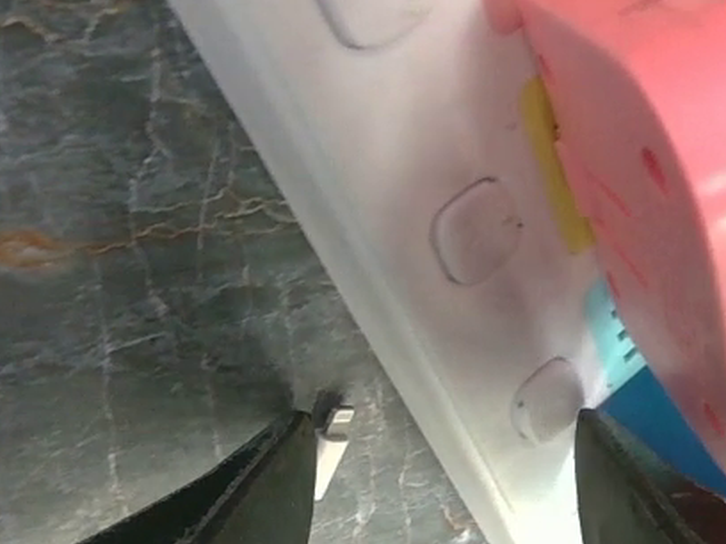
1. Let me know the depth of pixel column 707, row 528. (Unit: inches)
It's about 3.2 inches away.
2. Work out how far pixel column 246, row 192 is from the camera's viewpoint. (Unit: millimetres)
Estimated at 135 millimetres.
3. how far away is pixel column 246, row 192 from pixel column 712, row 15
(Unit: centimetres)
About 8.1 centimetres.
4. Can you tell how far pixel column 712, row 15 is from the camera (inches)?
Looks like 3.0 inches.
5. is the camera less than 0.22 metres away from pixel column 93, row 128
Yes.
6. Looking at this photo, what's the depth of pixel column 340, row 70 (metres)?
Close to 0.104 metres.
